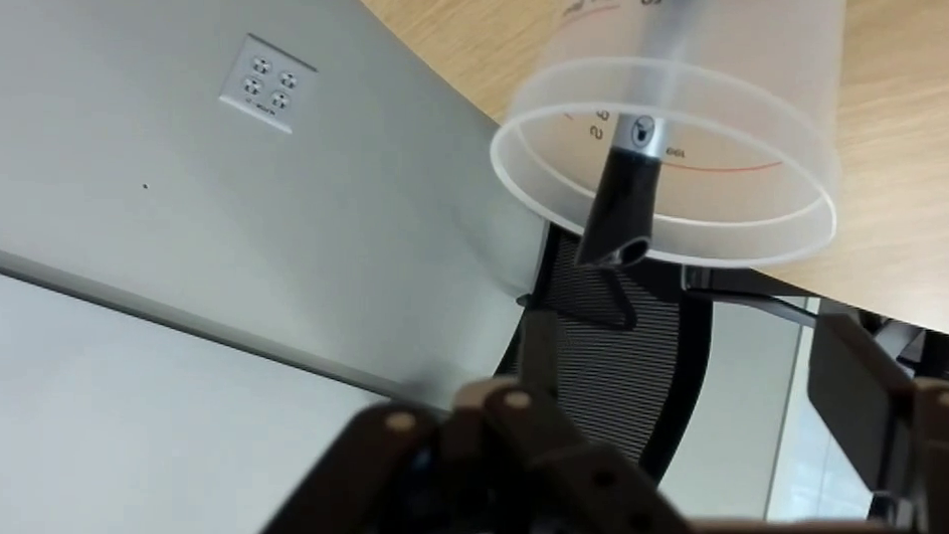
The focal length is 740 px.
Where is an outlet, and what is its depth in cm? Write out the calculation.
Position in the image: (267, 82)
Endpoints: (254, 117), (283, 50)
Size in pixels = √((283 − 254)² + (117 − 50)²) = 73 px
Actual size ≈ 12.2 cm
Depth = focal length × actual size / size in pixels = 740 × 12.2 / 73 = 123.7 cm
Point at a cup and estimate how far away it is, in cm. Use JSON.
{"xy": [753, 91], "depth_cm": 15.2}
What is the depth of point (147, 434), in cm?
106.2
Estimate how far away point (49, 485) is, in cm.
99.4
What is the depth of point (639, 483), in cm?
9.6
